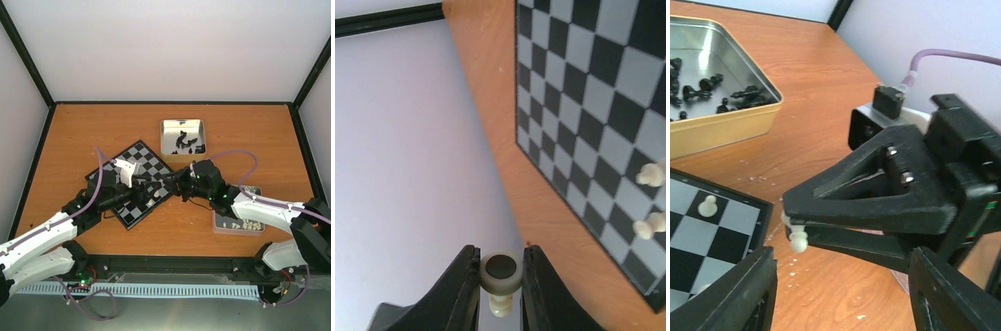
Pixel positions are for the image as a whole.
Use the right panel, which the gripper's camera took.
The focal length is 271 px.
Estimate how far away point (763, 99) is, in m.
0.392
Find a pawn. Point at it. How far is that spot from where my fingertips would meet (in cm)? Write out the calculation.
Where the fingertips would meet: pixel (843, 264), depth ≈ 9.5 cm
Pawn: pixel (707, 205), depth ≈ 25.5 cm
Ahead = object depth - fingertip depth = 25.5 - 9.5 = 16.0 cm
Right of the fingertips ≈ -12.7 cm
Down from the fingertips ≈ 0.3 cm
Distance = √(ahead² + right² + down²) = √(16.0² + (-12.7)² + 0.3²) = 20.4 cm
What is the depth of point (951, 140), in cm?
12.7
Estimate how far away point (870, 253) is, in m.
0.145
